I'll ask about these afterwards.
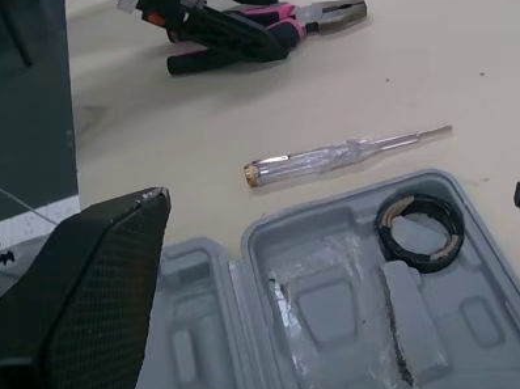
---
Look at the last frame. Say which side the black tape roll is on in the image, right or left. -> Right.
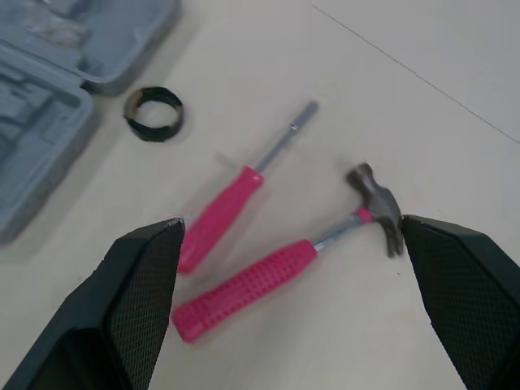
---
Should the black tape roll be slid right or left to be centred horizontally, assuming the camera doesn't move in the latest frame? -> Right.
